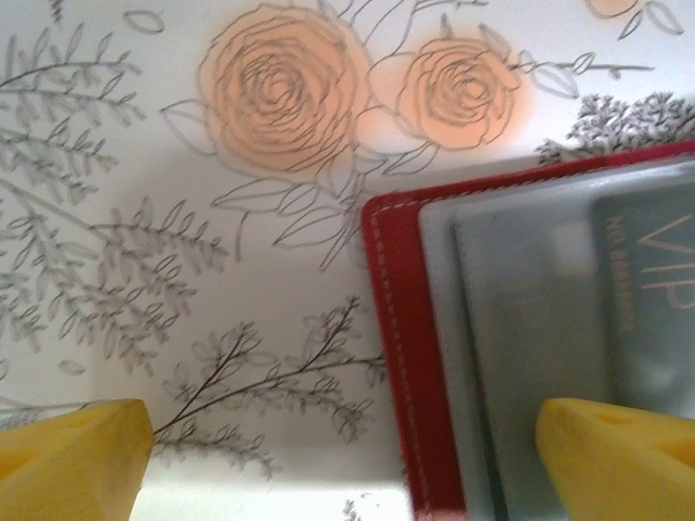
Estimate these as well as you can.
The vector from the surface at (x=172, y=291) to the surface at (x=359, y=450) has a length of 6.0 centimeters.
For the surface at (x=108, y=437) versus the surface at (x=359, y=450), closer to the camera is the surface at (x=108, y=437).
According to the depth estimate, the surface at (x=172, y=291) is 10.2 centimeters from the camera.
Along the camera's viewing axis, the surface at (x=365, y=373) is 10.3 centimeters out.
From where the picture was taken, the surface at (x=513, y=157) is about 10.0 centimeters away.
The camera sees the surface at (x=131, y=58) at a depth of 9.9 centimeters.
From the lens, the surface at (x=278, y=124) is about 10.0 centimeters away.
